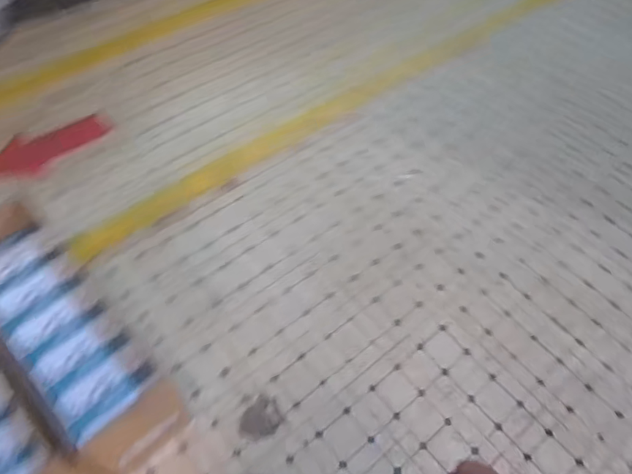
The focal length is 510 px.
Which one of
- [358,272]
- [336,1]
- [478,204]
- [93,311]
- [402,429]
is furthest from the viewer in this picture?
[336,1]

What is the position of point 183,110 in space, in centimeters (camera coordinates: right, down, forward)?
(-62.3, -59.7, 237.3)

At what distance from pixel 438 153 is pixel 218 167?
1044 mm

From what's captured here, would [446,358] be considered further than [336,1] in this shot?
No

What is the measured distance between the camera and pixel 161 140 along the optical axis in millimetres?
2342

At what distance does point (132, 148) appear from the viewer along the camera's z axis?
229.1cm

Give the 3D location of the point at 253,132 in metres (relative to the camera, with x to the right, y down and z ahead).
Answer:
(-0.299, -0.503, 2.414)

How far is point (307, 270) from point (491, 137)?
3.080 ft

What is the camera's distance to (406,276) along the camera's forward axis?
167.8cm

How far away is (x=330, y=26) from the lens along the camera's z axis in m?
2.328

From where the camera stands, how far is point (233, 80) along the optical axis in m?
2.398

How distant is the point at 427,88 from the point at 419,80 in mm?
52

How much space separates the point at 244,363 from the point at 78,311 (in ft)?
1.600

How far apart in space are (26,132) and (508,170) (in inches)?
77.12

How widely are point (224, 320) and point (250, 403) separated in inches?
11.02

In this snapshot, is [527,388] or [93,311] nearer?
[93,311]

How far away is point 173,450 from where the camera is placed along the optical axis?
1.340 m

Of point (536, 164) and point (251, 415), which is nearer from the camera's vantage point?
point (251, 415)

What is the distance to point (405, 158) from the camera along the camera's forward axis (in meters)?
2.005

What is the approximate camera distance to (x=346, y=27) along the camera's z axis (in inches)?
90.55

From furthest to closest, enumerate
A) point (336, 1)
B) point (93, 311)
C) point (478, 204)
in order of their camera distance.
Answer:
point (336, 1), point (478, 204), point (93, 311)

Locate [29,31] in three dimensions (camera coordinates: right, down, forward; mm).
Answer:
(-1251, -897, 2210)

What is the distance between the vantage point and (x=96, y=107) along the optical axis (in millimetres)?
2264
